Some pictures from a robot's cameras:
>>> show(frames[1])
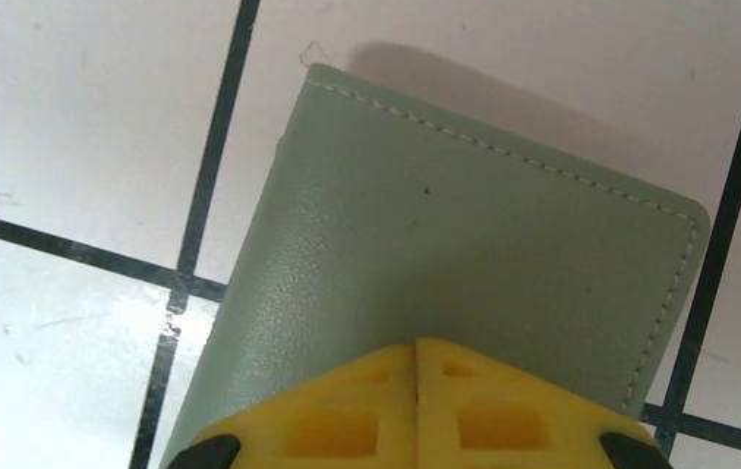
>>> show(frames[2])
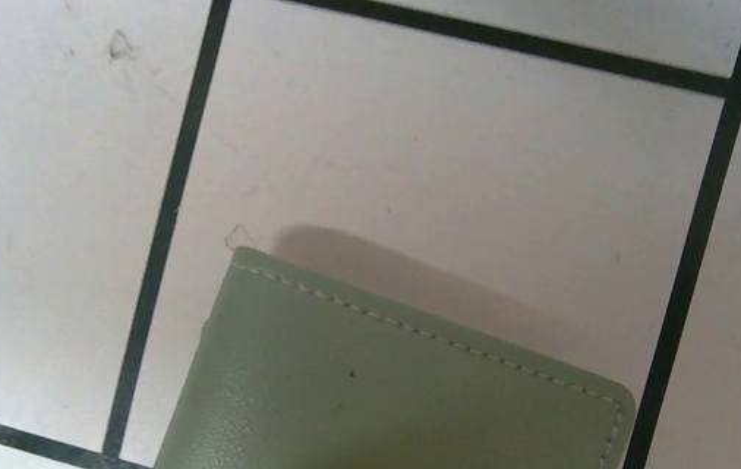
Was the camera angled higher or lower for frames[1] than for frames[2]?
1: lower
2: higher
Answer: 1
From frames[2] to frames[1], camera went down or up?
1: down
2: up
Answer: 1
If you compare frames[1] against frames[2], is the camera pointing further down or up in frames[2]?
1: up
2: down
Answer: 1
